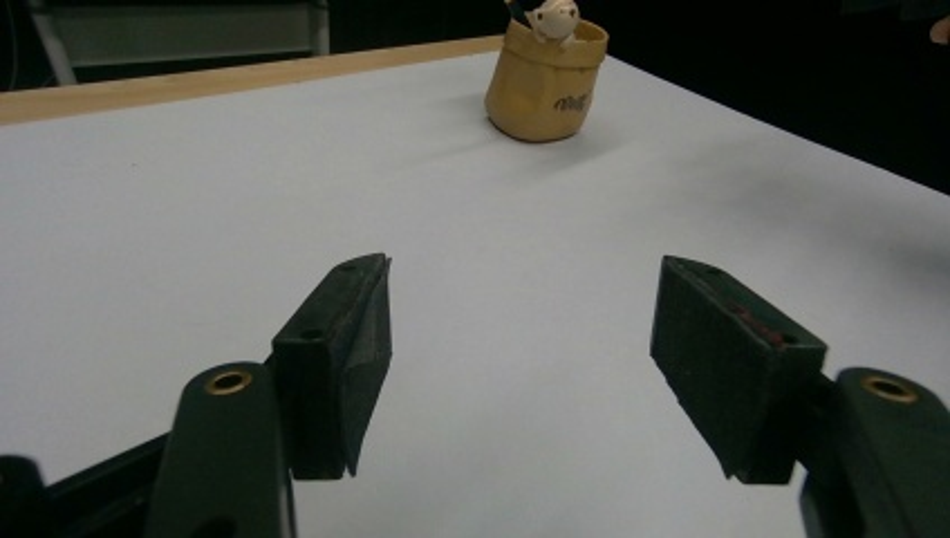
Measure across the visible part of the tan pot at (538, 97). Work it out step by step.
Actual span ≈ 7.5 cm
Opposite edges: (499, 63), (593, 93)
Span in pixels = √((593 - 499)² + (93 - 63)²) = 99 px
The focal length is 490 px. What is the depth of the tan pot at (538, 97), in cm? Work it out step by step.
Depth = focal length × actual span / span in pixels = 490 × 7.5 / 99 = 37.1 cm
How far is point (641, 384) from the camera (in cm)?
21.5
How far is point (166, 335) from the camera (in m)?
0.195
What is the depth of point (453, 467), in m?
0.173
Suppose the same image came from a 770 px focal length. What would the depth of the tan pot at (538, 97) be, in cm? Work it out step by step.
Depth = focal length × actual span / span in pixels = 770 × 7.5 / 99 = 58.3 cm
